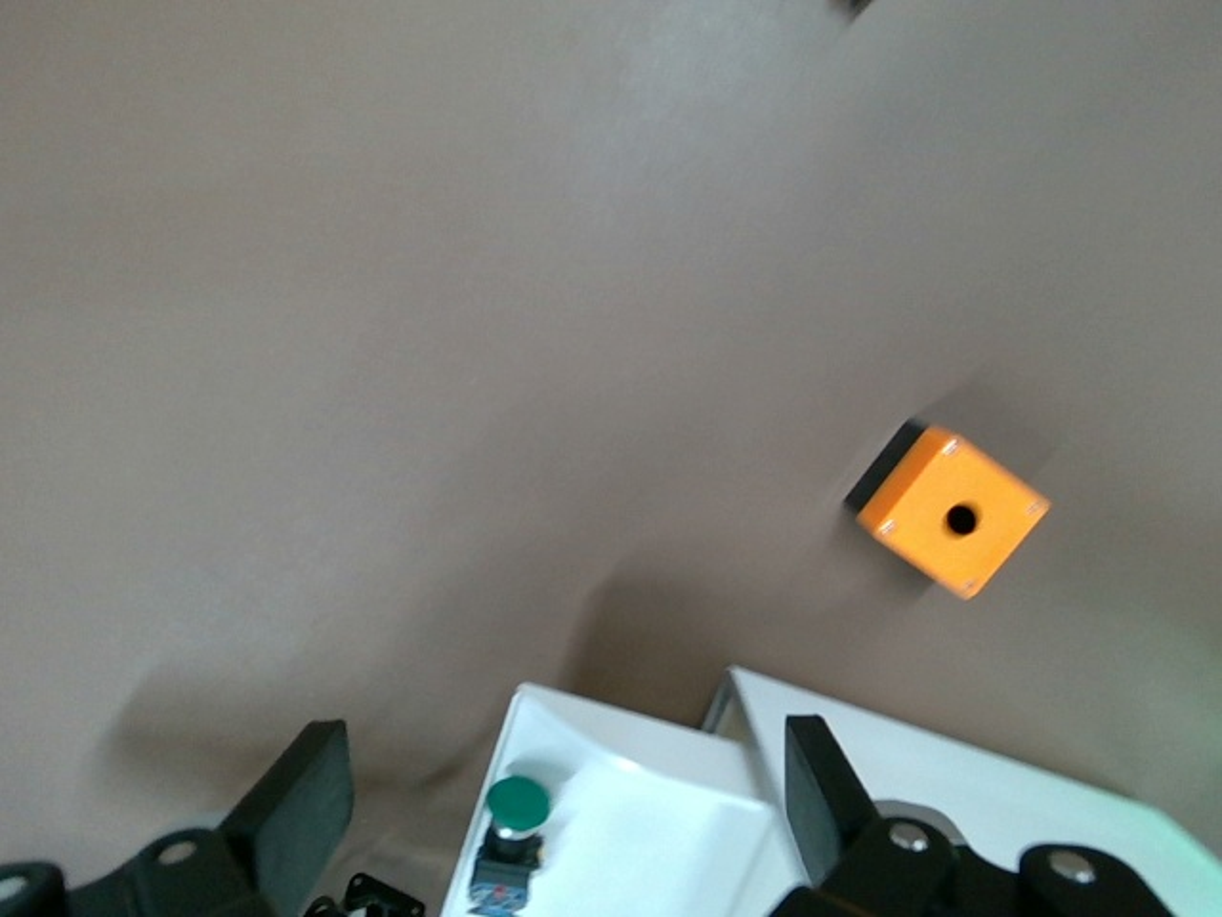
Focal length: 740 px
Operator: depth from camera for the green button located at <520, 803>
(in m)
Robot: about 0.431 meters
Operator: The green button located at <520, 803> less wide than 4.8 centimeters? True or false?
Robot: true
